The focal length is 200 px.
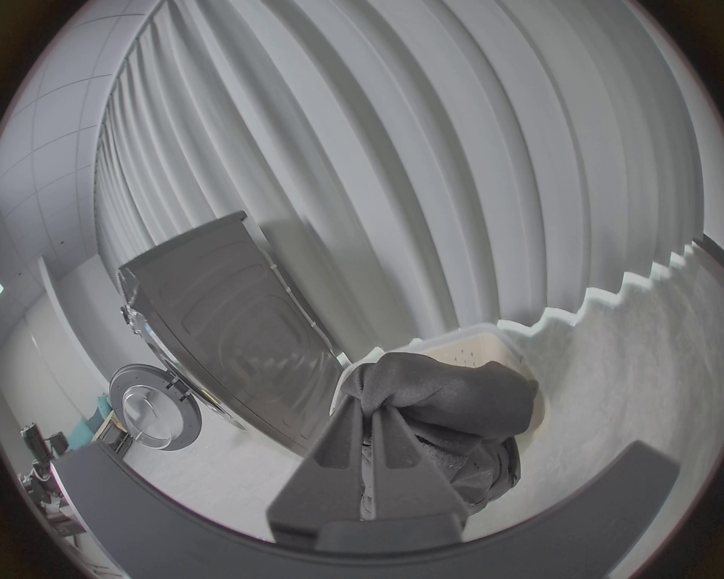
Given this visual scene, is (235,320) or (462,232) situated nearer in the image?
(235,320)

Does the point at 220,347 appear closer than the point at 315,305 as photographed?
Yes

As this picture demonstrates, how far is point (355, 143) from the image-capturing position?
47.1 cm

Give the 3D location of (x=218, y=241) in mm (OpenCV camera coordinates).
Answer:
(-392, -130, 453)

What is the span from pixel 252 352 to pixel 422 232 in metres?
0.617

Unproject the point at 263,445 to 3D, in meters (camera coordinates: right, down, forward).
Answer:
(-0.473, 0.752, 0.718)

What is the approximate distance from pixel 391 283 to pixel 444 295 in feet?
0.672

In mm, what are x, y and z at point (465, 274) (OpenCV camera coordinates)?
(339, -46, 595)

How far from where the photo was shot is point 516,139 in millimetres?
364

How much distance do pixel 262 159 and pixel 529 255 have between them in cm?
98.8

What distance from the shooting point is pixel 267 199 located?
64.8 cm

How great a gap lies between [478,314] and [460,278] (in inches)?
6.27

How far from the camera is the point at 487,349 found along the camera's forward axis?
0.381 meters

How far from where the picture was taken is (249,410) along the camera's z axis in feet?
1.317

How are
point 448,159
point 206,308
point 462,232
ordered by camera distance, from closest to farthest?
point 206,308, point 448,159, point 462,232

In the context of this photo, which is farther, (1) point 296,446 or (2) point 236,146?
(2) point 236,146

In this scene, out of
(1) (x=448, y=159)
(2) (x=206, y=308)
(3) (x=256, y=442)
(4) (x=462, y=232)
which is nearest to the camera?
(2) (x=206, y=308)

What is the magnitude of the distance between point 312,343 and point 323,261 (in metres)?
0.326

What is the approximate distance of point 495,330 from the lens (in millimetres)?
353

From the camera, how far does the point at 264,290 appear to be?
21.97 inches

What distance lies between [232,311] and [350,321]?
1.686 ft

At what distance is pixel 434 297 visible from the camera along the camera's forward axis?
67.3cm

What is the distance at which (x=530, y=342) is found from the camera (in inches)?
23.15
